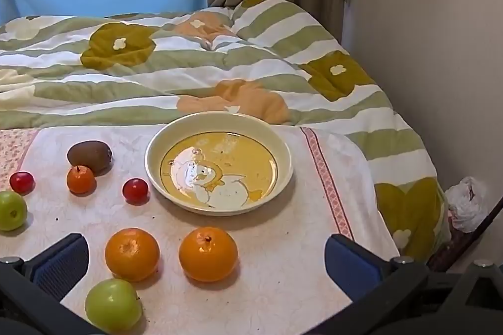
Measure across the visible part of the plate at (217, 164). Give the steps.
True size ≈ 19.8 cm
Edge pixels: (145, 163), (292, 163)
Size in the image = 292 - 145 = 147 px
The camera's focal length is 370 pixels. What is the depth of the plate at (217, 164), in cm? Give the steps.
Distance = focal length * true size / size in the image = 370 * 19.8 / 147 = 49.8 cm
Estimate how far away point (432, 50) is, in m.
0.97
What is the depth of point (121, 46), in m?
1.14
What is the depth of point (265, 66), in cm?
104.8
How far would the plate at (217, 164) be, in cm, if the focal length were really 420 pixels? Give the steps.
Distance = focal length * true size / size in the image = 420 * 19.8 / 147 = 56.6 cm
